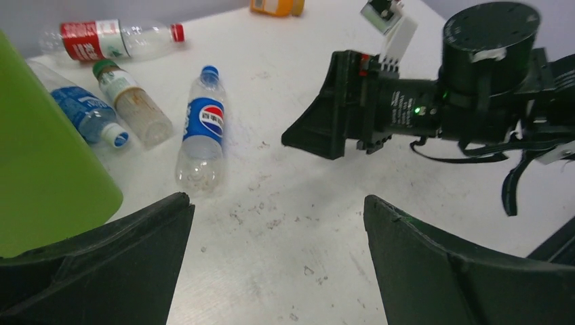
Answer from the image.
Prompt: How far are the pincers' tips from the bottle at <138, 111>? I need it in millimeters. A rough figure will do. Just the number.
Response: 366

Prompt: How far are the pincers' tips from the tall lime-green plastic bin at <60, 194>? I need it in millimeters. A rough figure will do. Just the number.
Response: 272

